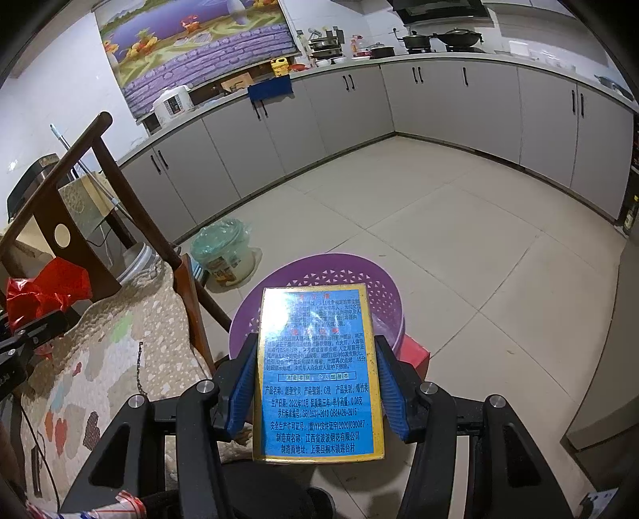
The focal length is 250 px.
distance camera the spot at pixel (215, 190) Estimated at 151.1 centimetres.
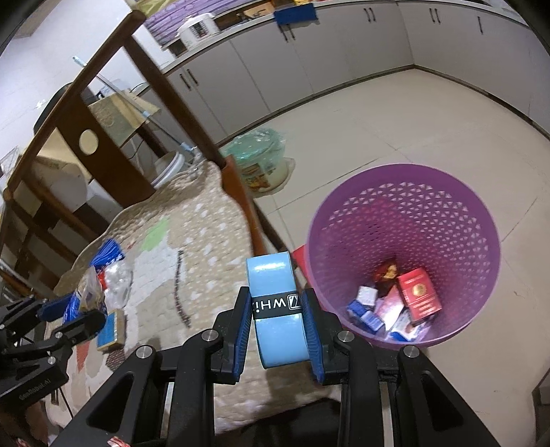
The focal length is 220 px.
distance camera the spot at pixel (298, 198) Estimated at 89.5 centimetres.
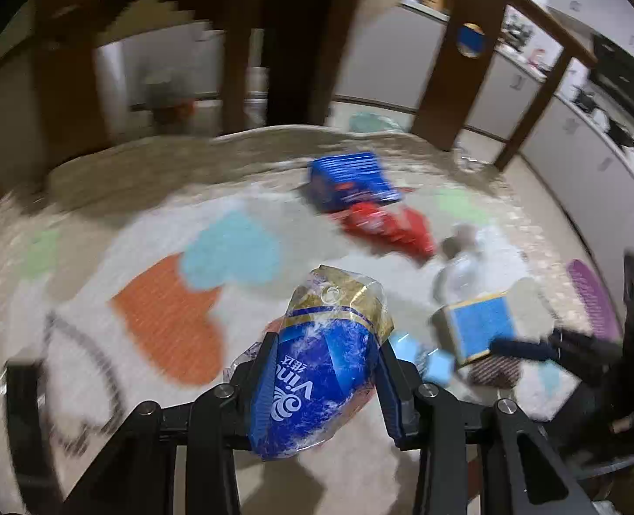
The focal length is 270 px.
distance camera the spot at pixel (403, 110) Estimated at 152.4 centimetres.
